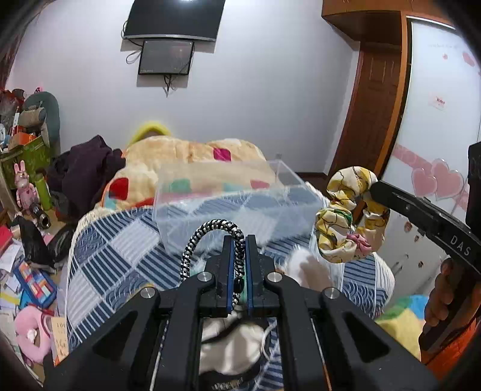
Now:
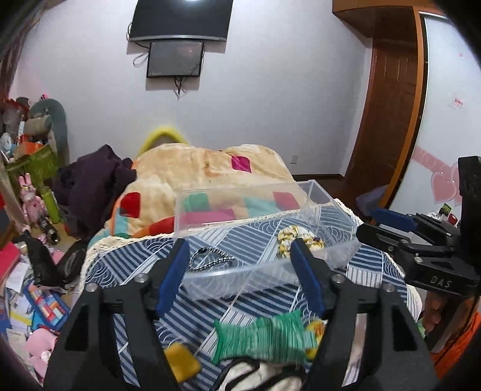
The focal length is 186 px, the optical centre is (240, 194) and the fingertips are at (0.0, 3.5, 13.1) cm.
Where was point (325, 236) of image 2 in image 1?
[290, 208]
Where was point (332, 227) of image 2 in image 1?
[298, 202]
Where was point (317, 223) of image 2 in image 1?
[285, 199]
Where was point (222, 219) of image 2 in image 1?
[200, 195]
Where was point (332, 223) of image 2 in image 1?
[298, 200]
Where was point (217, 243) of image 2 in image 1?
[193, 211]
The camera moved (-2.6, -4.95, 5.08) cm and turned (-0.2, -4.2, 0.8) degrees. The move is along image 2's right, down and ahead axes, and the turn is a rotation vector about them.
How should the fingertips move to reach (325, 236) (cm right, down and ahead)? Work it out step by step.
Match in image 1: (290, 208)
Lens distortion: too large to triangulate
Depth by eye ≈ 31.0 cm
Right of the camera ≈ 15.5 cm
Down from the camera ≈ 7.7 cm
Offset = (right, down, depth) - fingertips = (15.5, 7.7, 31.0) - (0.0, 3.5, 13.1) = (15.5, 4.2, 17.9) cm
Is that point where the fingertips would close? no
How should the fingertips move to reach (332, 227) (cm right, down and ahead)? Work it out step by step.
Match in image 1: (298, 202)
Lens distortion: too large to triangulate
Depth by eye ≈ 29.1 cm
Right of the camera ≈ 16.0 cm
Down from the camera ≈ 5.7 cm
Offset = (right, down, depth) - fingertips = (16.0, 5.7, 29.1) - (0.0, 3.5, 13.1) = (16.0, 2.2, 16.0) cm
Is that point where the fingertips would close? no
